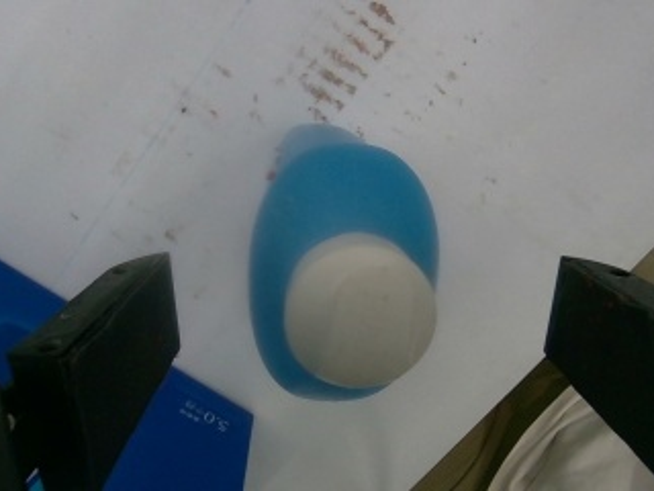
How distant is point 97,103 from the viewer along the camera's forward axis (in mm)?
249

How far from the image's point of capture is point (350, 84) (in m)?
0.260

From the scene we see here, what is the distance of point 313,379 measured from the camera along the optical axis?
10.2 centimetres

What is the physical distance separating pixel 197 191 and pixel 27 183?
0.329ft

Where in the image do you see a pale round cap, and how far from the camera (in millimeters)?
(358,309), 86 millimeters

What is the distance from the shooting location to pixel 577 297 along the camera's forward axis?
0.292ft

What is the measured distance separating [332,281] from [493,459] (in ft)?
1.431

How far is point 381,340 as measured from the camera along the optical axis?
0.289 ft

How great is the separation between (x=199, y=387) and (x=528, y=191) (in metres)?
0.252

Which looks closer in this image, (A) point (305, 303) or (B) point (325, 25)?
(A) point (305, 303)

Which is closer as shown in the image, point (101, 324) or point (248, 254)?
point (101, 324)

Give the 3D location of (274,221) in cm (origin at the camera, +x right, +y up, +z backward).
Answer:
(-1.4, 0.6, -11.4)

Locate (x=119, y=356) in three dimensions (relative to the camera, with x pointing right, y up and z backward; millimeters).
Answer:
(-35, -19, -74)

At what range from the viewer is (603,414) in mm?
82

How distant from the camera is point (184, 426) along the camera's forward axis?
258 mm

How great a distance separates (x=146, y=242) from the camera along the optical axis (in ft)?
0.898

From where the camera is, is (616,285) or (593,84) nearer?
(616,285)

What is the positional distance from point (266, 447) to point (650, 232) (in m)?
0.306
